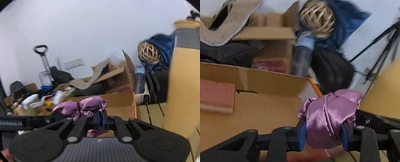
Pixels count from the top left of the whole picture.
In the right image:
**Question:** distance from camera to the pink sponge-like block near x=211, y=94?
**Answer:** Approx. 11.9 in

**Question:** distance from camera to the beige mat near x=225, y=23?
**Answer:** Approx. 18.3 in

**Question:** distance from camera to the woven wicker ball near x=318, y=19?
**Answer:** Approx. 30.6 in

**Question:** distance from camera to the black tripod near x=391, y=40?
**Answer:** Approx. 34.5 in

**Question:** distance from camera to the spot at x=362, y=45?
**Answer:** Approx. 46.7 in

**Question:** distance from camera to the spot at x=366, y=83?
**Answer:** Approx. 42.3 in

